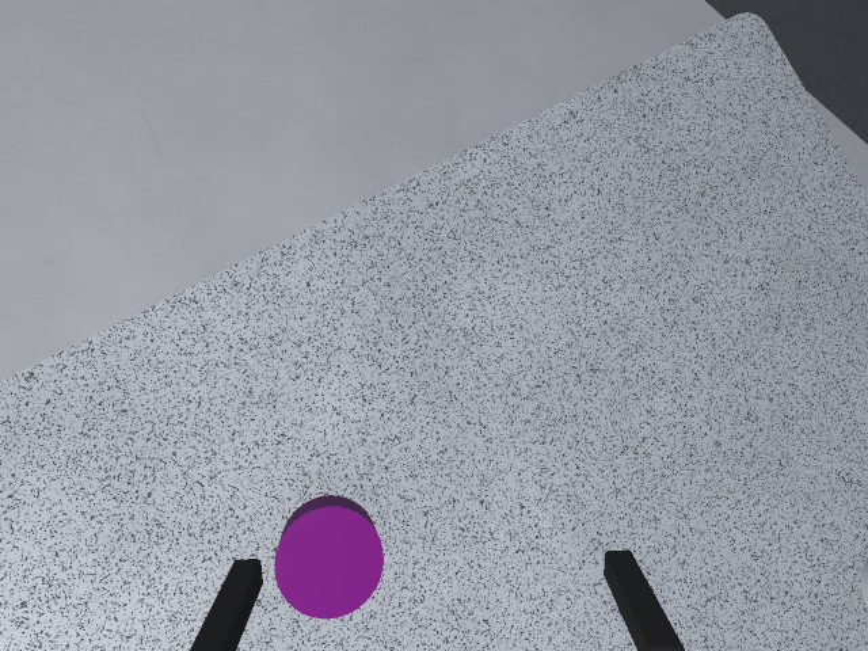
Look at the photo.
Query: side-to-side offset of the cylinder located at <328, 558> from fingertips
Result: 4.3 centimeters to the left, more or less.
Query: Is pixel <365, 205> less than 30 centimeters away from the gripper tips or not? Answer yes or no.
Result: Yes.
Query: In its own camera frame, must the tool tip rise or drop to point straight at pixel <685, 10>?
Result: Direction: up.
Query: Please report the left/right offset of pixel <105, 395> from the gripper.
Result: Should be 15.0 centimeters to the left.
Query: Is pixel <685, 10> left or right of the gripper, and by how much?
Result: Probably 15.5 centimeters to the right.
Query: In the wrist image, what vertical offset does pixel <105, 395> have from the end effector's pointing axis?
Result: Around 1.2 centimeters up, I think.
